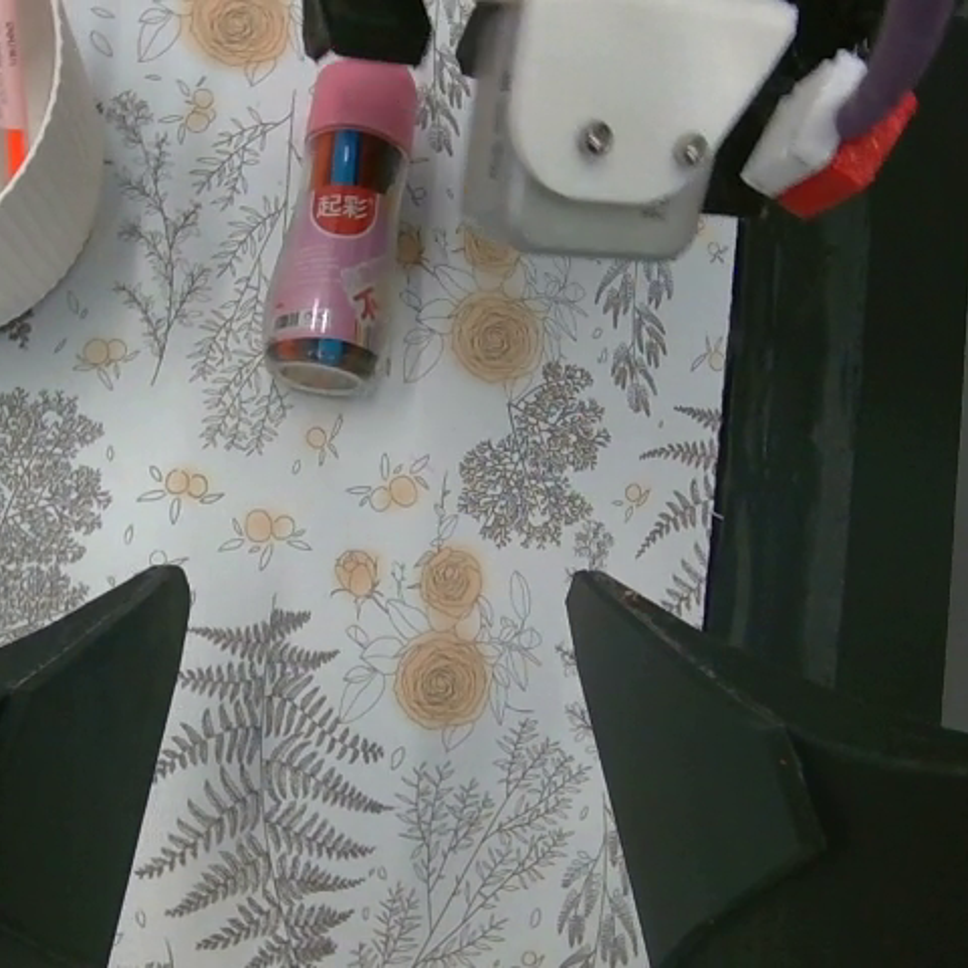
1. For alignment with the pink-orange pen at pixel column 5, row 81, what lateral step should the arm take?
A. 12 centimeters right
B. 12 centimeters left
B
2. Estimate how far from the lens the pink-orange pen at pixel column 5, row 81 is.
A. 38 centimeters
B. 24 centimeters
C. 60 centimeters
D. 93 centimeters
B
